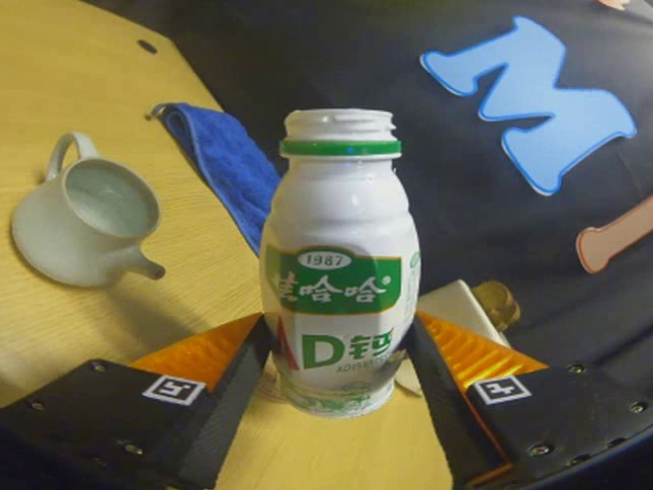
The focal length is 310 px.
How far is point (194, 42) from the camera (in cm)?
52.3
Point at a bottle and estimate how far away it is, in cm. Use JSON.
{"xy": [341, 246], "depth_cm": 9.5}
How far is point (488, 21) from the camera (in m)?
0.38
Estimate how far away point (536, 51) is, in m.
0.36
